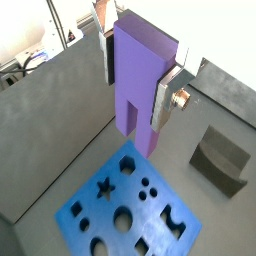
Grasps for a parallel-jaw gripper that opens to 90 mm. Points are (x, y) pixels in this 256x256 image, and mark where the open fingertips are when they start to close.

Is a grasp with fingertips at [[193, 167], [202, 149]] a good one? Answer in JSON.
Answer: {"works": false, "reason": "off_balance"}

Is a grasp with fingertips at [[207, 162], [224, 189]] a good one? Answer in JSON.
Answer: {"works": false, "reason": "slips"}

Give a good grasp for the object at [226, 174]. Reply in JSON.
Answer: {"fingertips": [[220, 191], [223, 166]]}

